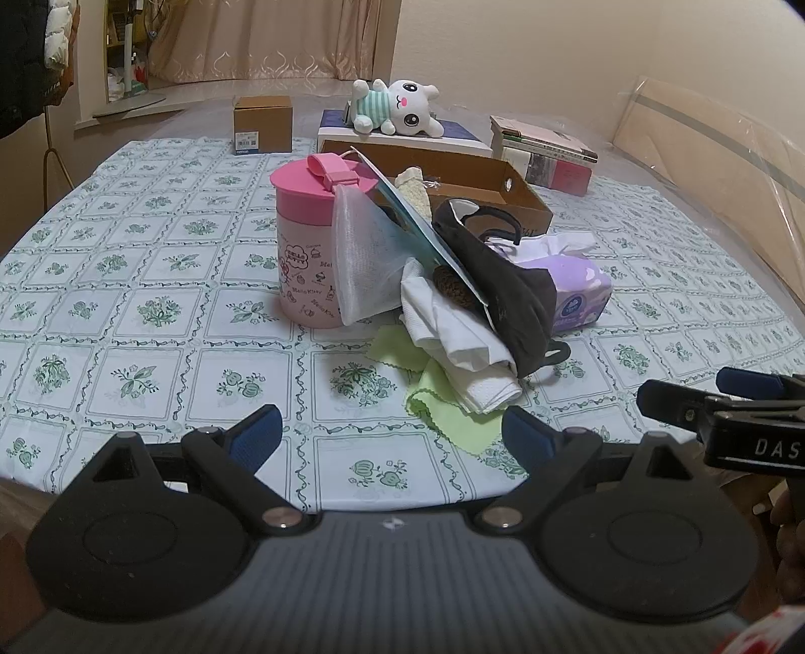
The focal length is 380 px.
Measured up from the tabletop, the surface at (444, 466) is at 0 centimetres.
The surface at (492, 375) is 3 centimetres above the tabletop.
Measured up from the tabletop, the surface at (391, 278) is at 7 centimetres.
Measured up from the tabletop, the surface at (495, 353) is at 4 centimetres.
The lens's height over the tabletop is 24 centimetres.
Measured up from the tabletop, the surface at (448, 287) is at 6 centimetres.
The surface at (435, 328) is 6 centimetres above the tabletop.
